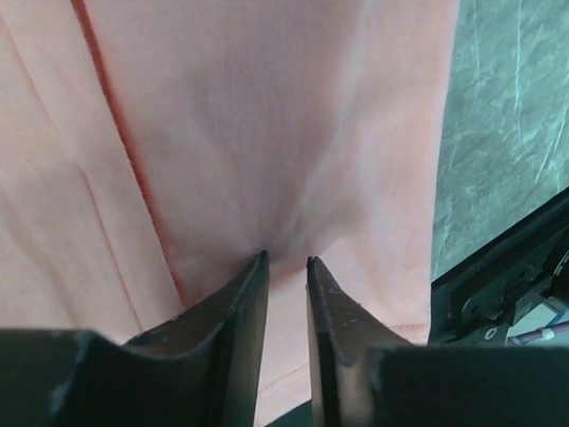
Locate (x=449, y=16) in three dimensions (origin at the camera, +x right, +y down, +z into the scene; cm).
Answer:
(5.6, -6.7, 13.7)

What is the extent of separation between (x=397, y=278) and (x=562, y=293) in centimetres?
14.1

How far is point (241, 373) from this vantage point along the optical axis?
0.09 m

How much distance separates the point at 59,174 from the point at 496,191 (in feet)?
0.64

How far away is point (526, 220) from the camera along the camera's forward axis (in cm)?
23.9

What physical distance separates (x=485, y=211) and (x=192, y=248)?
15.5 cm

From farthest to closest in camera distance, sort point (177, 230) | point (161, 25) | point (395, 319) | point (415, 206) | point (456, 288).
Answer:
point (456, 288), point (395, 319), point (415, 206), point (177, 230), point (161, 25)

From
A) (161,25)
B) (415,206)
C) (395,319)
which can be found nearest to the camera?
(161,25)

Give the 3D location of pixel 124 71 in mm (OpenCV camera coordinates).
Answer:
(-39, -35, 103)

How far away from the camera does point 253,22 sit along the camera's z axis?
0.366 feet

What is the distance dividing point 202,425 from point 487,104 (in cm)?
16.7

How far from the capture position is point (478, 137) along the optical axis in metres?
0.18

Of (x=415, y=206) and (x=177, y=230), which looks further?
(x=415, y=206)

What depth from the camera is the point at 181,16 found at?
103 mm

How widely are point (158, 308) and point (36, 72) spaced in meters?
0.08

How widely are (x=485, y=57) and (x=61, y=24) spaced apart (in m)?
0.14

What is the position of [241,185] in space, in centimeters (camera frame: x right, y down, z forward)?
(-1.4, -0.9, 13.3)

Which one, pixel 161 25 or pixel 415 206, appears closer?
pixel 161 25

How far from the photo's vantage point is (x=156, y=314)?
14.1 centimetres

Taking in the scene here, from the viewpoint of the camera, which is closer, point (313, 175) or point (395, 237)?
point (313, 175)

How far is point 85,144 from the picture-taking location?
10.7 cm

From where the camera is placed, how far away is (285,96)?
0.13 metres

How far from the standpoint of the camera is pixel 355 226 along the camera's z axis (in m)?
0.16
